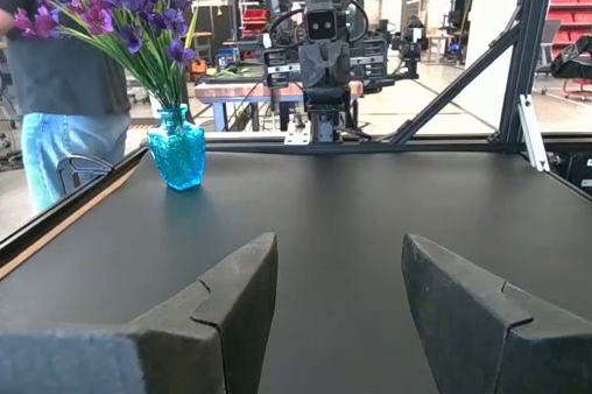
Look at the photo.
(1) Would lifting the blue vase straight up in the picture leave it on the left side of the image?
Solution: yes
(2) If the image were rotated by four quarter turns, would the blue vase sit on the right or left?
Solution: left
